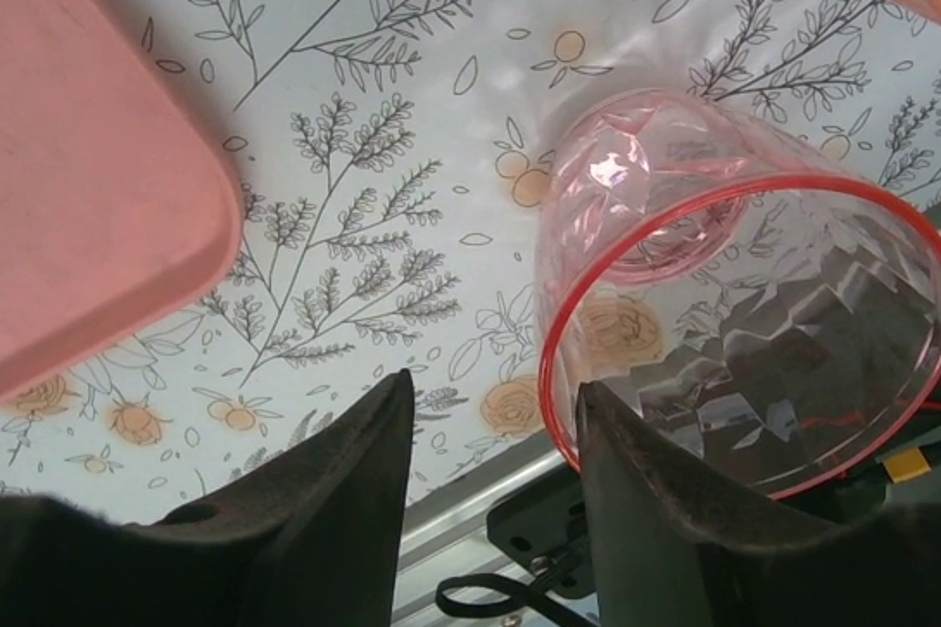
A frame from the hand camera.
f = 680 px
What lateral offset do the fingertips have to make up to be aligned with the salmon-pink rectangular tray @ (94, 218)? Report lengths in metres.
Left: 0.120 m
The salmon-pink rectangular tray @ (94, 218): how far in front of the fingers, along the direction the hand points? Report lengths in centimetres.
6.7 cm
